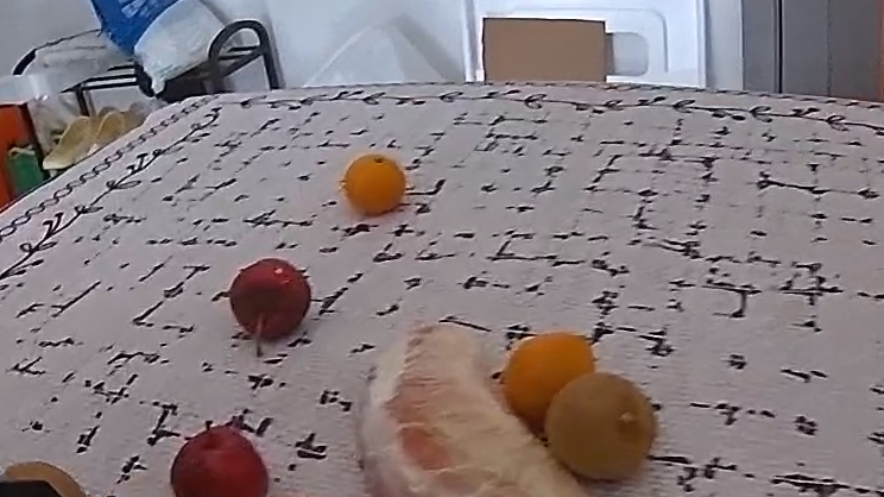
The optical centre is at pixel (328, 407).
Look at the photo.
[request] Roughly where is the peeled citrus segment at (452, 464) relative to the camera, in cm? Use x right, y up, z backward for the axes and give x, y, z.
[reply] (2.7, -2.2, -20.3)
